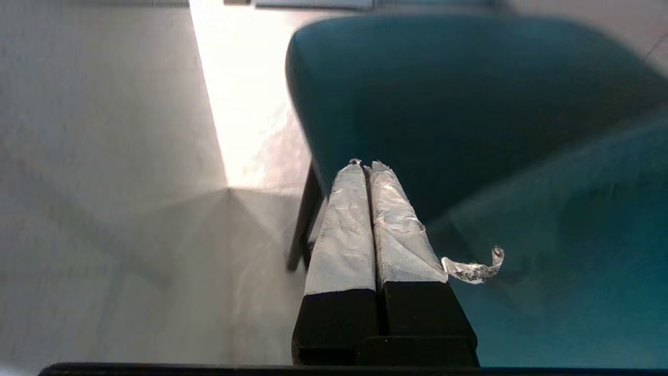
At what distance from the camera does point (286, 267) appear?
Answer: Roughly 827 millimeters.
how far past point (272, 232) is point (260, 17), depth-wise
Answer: Point (260, 17) is 710 millimeters farther back.
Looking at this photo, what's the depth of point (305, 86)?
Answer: It's roughly 312 millimeters from the lens.
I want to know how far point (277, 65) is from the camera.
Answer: Looks like 1372 millimeters.
